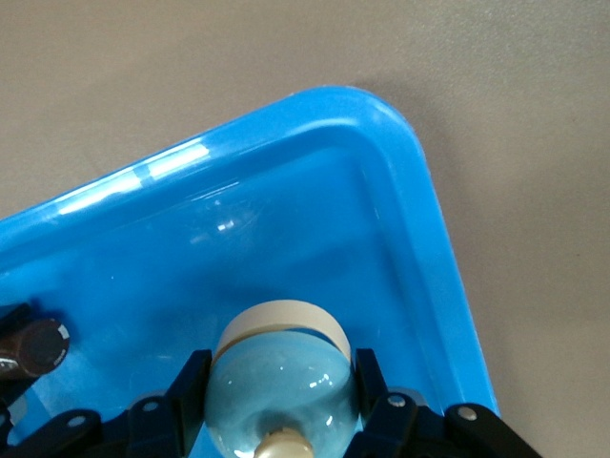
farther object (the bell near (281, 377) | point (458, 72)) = Point (458, 72).
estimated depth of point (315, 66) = 16.2 cm.
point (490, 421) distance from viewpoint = 10.1 cm.
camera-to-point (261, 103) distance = 17.0 cm.
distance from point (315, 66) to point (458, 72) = 6.1 cm.
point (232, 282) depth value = 19.3 cm.
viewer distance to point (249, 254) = 18.7 cm.
